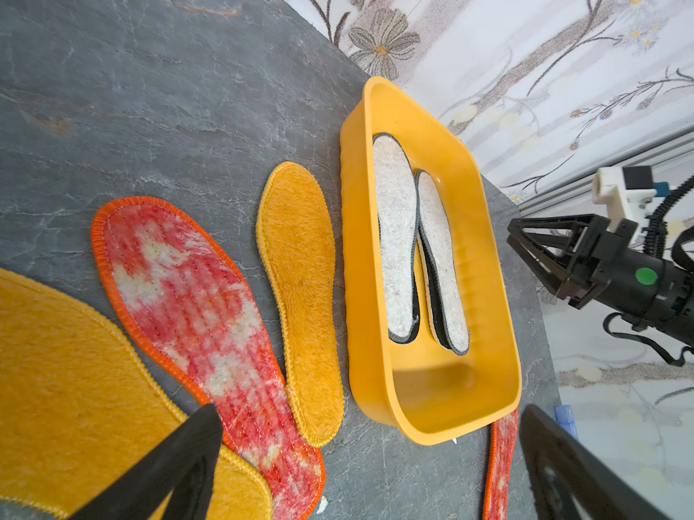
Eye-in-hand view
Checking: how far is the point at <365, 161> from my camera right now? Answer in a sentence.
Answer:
The point at <365, 161> sits about 10.6 inches away.
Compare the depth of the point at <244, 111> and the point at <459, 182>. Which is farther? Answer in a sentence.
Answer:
The point at <459, 182> is further away.
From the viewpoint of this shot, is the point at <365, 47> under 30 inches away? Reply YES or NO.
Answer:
YES
